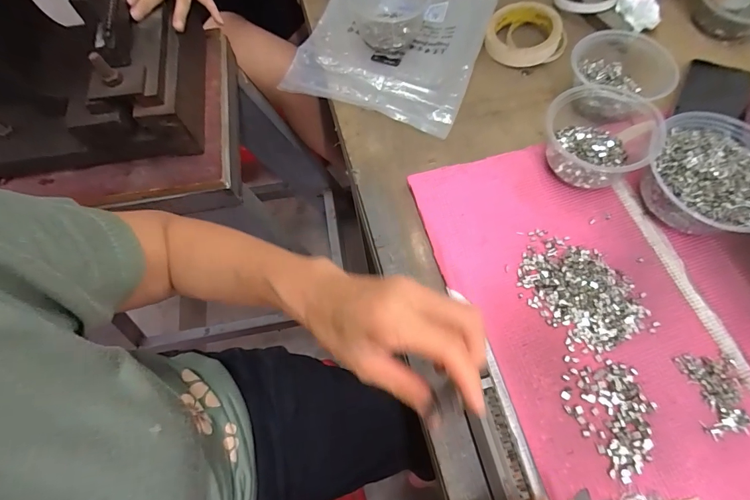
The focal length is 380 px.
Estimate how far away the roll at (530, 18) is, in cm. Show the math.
Opposite edges: (484, 39), (566, 40)
Real size ≈ 11.4 cm
Apparent size = √((566 - 484)² + (40 - 39)²) = 82 px
Distance from the camera = focal length · real size / apparent size = 380 · 11.4 / 82 = 52.8 cm
